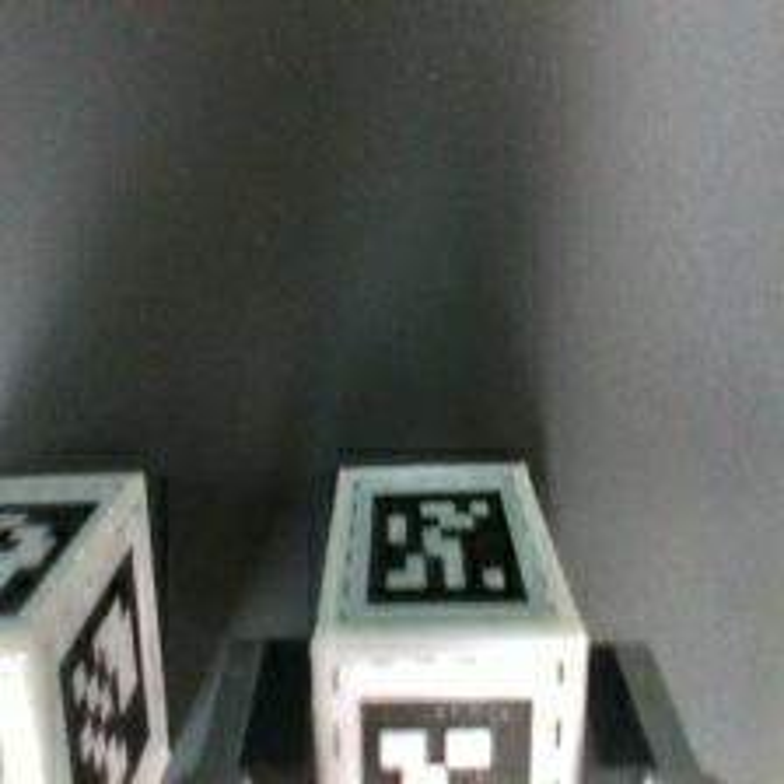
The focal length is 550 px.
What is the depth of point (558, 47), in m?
0.080
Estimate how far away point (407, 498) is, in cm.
8.0
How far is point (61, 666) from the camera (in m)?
0.063
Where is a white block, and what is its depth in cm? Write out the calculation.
Location: (442, 649)
Edges: (316, 624), (582, 624)
Span in pixels = 582 − 316 = 266 px
Actual span ≈ 3.0 cm
Distance from the camera = focal length × actual span ÷ span in pixels = 550 × 3.0 ÷ 266 = 6.2 cm
